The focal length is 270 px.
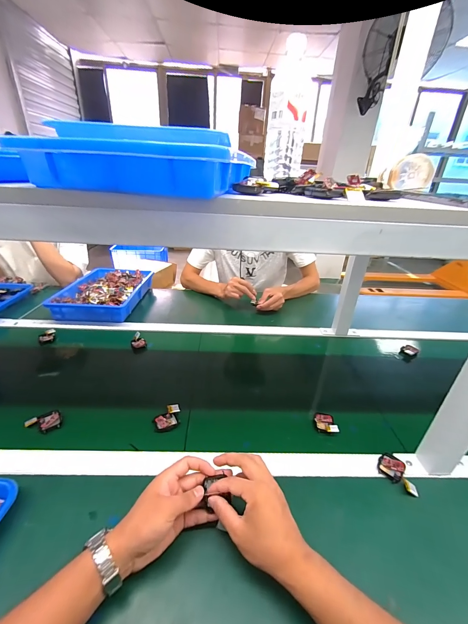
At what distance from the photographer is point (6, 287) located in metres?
0.948

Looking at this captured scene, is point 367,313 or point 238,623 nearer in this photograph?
point 238,623

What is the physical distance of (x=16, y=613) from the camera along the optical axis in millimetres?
253

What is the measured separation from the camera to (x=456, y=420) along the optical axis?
0.404m

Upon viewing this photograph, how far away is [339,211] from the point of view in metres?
0.303

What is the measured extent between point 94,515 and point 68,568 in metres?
0.104

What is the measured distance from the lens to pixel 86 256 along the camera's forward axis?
1106 mm

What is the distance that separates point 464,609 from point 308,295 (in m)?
0.909

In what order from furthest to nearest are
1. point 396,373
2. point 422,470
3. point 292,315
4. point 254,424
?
1. point 292,315
2. point 396,373
3. point 254,424
4. point 422,470

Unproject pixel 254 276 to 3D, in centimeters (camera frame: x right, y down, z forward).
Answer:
(8.3, -14.8, 110.3)

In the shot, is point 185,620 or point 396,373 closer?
point 185,620

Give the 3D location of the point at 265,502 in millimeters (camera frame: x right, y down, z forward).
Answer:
(37, 225, 317)

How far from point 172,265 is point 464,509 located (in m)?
2.435

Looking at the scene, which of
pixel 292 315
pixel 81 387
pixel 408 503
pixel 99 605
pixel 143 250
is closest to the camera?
pixel 99 605

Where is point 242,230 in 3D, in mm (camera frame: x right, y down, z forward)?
(9, -91, 301)

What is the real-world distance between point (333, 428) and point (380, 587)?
214 mm

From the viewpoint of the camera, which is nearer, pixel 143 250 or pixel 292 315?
pixel 292 315

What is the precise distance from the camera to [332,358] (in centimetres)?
87.4

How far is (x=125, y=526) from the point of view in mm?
313

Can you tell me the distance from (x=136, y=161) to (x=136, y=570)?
44.3cm

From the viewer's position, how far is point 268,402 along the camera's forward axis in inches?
47.82

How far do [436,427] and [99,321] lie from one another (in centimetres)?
84.8

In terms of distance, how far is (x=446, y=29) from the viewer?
5.590 feet
